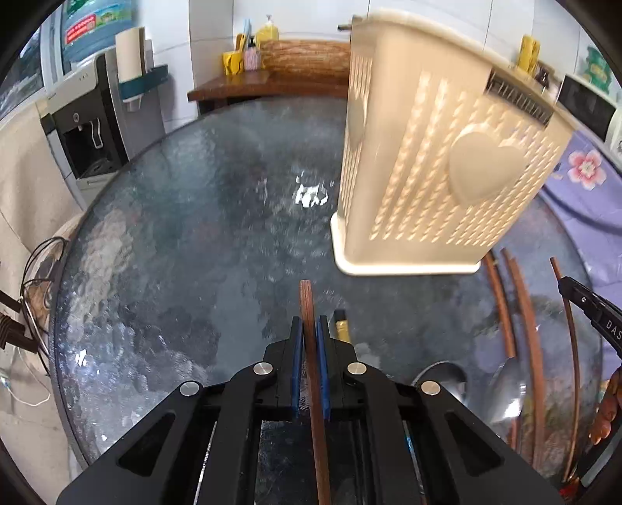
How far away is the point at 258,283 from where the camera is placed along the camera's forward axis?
0.163 metres

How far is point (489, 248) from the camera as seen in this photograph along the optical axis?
0.154 meters

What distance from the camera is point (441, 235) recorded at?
0.140 metres

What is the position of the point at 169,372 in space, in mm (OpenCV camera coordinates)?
(-89, 70, 119)

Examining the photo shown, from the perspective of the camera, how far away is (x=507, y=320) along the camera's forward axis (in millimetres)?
144

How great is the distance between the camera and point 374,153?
0.097 meters

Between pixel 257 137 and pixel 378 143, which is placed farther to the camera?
pixel 257 137

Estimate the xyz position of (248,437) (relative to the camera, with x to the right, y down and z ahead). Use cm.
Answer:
(-1.6, 4.5, 4.7)

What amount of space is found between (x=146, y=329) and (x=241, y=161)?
0.213 metres

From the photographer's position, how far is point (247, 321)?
0.478ft

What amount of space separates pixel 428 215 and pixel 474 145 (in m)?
0.052

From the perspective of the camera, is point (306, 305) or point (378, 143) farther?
point (306, 305)

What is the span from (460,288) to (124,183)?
1.306ft

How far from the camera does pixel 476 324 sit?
149 mm

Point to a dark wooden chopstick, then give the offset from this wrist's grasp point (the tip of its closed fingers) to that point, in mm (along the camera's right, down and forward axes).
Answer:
[307,307], offset (-2, -9, -1)

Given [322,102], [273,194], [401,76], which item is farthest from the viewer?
[322,102]

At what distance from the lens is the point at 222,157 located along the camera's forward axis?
0.873 ft

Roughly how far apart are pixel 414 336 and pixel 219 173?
0.250m
